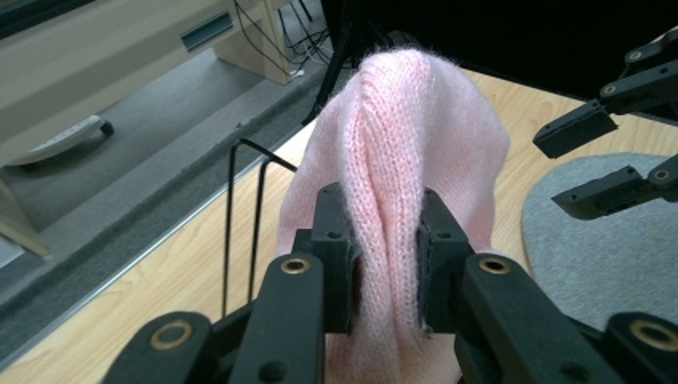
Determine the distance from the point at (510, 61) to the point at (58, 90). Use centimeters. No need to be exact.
146 cm.

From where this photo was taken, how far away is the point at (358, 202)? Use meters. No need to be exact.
0.09 m.

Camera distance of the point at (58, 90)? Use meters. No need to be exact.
1.01 m.

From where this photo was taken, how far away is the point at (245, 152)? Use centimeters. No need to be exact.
137 cm.

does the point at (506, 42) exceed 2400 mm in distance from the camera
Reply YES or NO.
NO.

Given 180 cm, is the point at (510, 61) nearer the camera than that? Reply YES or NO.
YES.

